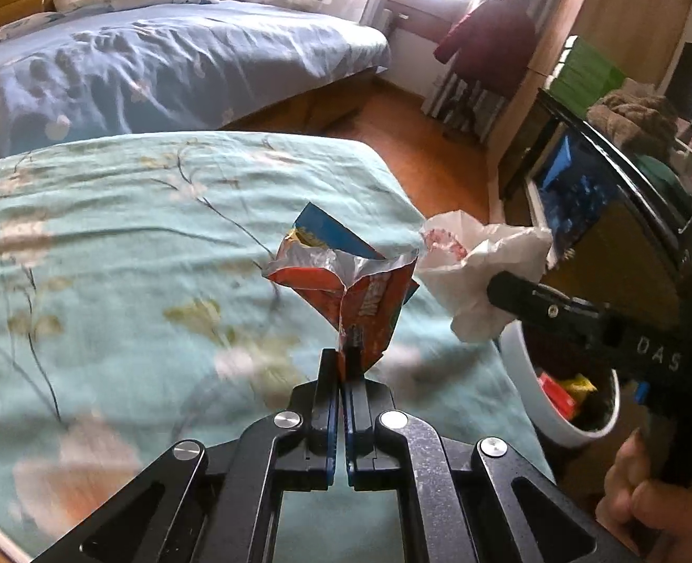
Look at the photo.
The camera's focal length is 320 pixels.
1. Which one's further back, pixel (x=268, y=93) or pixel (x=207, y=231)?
pixel (x=268, y=93)
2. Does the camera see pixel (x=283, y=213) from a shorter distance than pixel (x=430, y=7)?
yes
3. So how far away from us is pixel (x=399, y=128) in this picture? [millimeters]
1748 mm
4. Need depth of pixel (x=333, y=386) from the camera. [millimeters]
97 mm
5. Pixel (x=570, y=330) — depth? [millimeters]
114 mm
